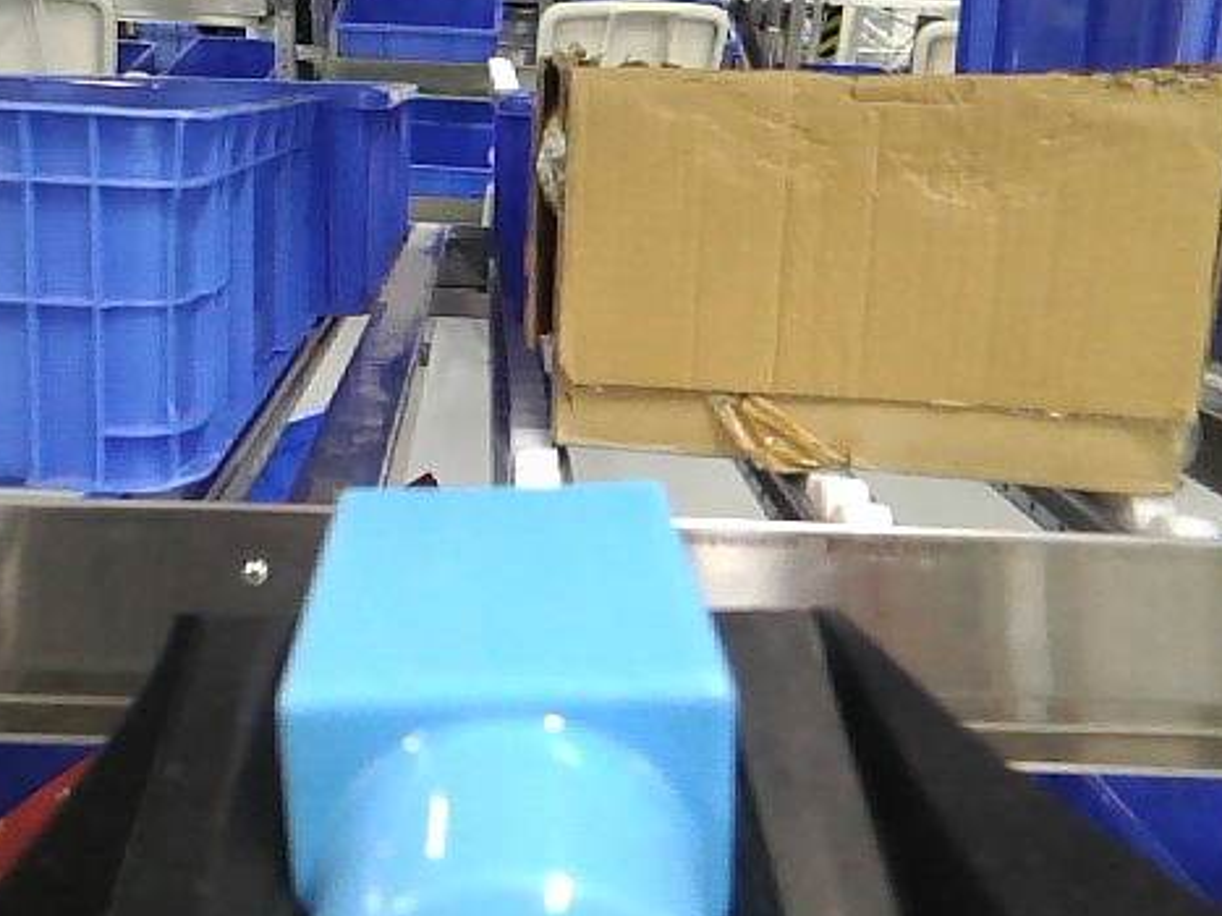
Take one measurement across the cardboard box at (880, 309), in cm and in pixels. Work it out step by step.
Actual size ~ 18.5 cm
Opposite edges: (869, 466), (897, 77)
Apparent size = sqrt((897 - 869)**2 + (466 - 77)**2) = 390 px
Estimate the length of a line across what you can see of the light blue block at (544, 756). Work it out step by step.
Actual size ~ 3.0 cm
Opposite edges: (281, 761), (737, 753)
Apparent size = sqrt((737 - 281)**2 + (761 - 753)**2) = 456 px
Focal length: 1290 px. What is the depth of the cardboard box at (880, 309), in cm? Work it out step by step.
Depth = focal length * actual size / apparent size = 1290 * 18.5 / 390 = 61.2 cm
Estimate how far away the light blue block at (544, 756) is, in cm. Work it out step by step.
Depth = focal length * actual size / apparent size = 1290 * 3.0 / 456 = 8.5 cm
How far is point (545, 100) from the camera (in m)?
0.71
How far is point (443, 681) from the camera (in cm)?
8.5
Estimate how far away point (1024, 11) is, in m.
1.04
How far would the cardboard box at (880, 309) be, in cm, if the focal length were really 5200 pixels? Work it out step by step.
Depth = focal length * actual size / apparent size = 5200 * 18.5 / 390 = 246.7 cm
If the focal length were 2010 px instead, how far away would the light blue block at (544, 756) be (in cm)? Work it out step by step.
Depth = focal length * actual size / apparent size = 2010 * 3.0 / 456 = 13.2 cm
